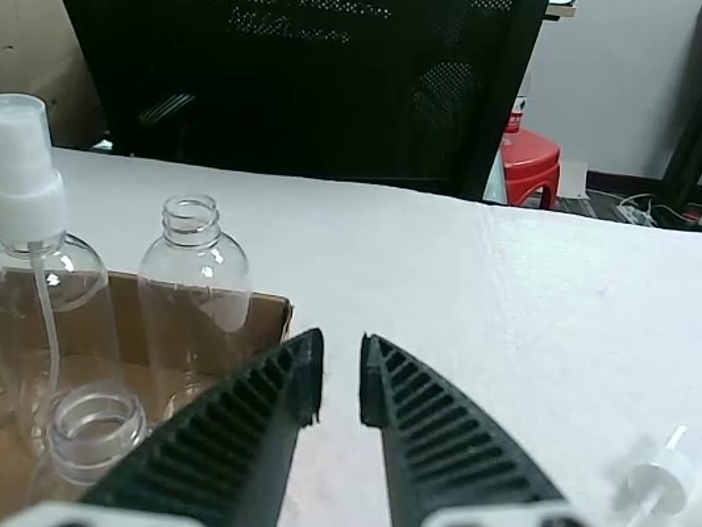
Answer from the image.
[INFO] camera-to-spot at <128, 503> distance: 3.2 in.
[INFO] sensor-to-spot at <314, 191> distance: 20.2 in.
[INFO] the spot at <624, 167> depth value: 93.3 in.
